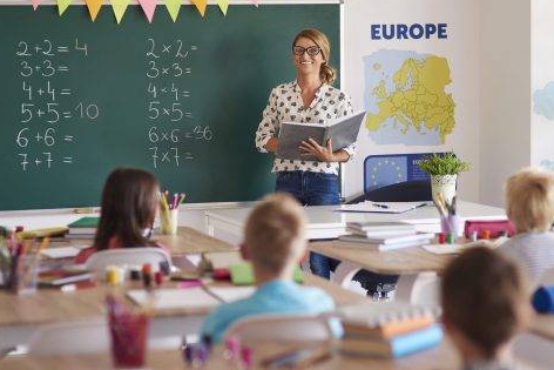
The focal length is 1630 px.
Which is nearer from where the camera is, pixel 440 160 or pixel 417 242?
pixel 417 242

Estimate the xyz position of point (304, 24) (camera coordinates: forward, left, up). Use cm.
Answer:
(1023, -17, 101)

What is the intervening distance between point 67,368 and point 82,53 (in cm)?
636

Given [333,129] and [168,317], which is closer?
[168,317]

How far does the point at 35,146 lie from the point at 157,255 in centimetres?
414

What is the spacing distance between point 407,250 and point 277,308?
2.60 meters

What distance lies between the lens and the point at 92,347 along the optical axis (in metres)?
3.89

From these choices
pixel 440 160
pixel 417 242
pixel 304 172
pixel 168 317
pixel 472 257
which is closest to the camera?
pixel 472 257

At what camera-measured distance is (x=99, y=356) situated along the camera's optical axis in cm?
366

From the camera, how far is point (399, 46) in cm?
1054

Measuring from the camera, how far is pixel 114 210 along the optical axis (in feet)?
19.2

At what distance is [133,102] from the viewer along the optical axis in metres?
9.87

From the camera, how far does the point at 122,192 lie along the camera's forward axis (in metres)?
5.79

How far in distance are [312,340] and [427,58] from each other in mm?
7045

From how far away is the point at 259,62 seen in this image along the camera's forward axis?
10.2 meters

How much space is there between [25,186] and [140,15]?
124 cm

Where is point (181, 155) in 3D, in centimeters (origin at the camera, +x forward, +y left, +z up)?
(1003, 59, 18)

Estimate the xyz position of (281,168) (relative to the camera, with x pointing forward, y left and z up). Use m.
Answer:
(9.64, -0.02, 0.10)

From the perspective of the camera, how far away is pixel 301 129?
889 centimetres

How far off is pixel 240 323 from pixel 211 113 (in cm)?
642

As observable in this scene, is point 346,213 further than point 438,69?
No

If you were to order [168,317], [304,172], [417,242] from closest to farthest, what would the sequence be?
[168,317], [417,242], [304,172]

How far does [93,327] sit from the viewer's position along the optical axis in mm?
3877
